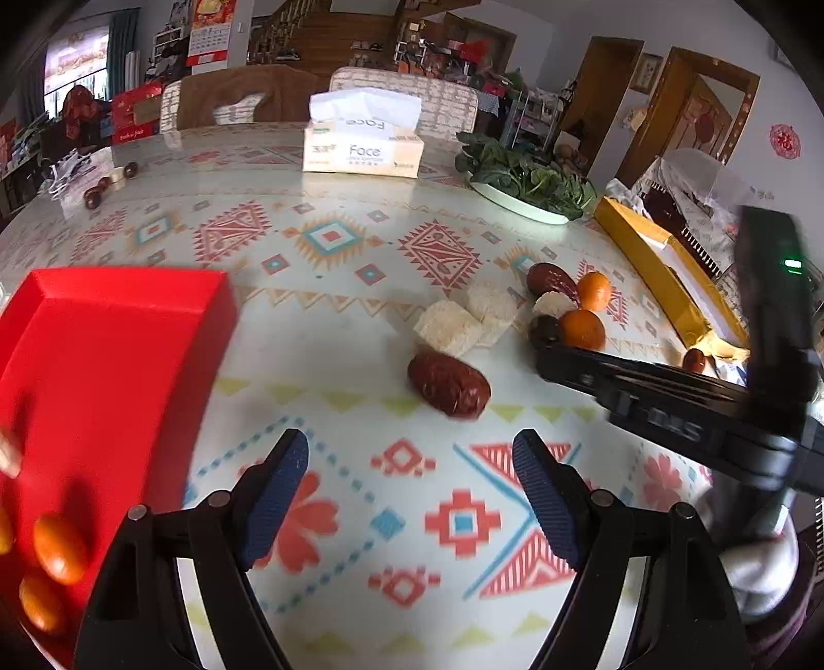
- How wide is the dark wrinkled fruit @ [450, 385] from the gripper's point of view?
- 1.0 inches
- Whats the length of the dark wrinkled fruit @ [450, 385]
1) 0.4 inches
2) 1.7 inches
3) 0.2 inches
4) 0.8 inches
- 2) 1.7 inches
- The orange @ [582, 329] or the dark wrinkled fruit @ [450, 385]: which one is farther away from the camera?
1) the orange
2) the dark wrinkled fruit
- 1) the orange
